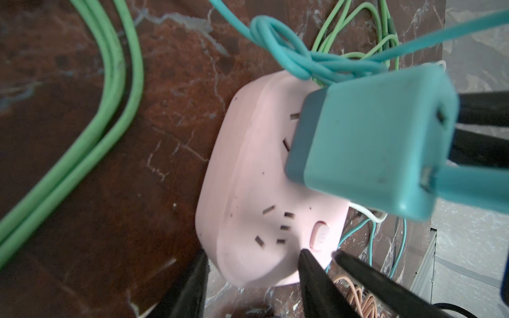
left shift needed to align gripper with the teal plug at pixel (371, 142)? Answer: No
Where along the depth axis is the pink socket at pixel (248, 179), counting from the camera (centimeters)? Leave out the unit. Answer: 7.2
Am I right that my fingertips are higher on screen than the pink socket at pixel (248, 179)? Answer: No
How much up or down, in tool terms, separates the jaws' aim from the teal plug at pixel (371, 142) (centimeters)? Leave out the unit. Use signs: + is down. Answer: -6.8
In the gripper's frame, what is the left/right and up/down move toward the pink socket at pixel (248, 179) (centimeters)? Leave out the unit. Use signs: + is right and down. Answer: (-0.1, -4.8)
